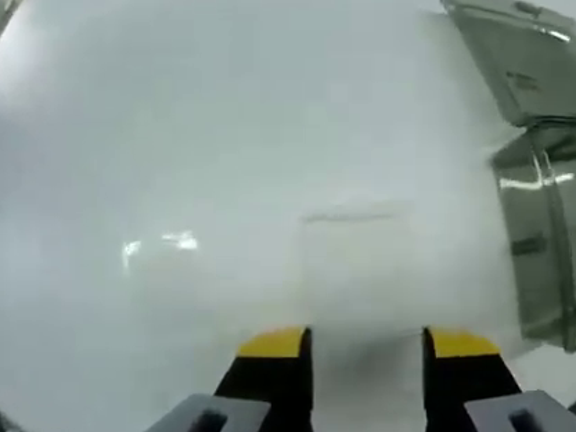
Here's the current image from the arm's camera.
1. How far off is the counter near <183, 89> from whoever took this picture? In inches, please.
Looks like 6.4 inches.
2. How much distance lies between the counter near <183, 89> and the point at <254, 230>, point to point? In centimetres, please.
~9.8 centimetres
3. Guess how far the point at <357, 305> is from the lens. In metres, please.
I'd say 0.134 metres.
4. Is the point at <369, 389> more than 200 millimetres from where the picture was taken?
No
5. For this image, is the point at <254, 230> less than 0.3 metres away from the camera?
Yes
